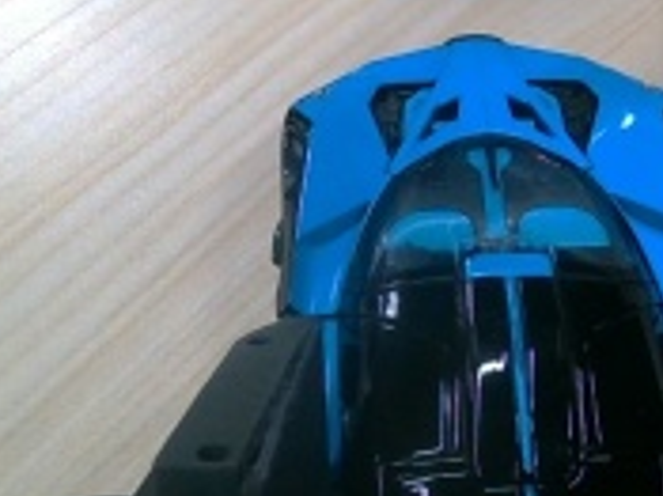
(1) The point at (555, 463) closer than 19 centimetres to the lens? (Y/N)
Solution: Y
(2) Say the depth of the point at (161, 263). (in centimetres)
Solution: 15.4 centimetres
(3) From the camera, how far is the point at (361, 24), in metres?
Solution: 0.183 metres
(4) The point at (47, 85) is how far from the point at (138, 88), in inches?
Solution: 0.7 inches
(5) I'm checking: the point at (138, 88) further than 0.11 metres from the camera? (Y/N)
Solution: Y
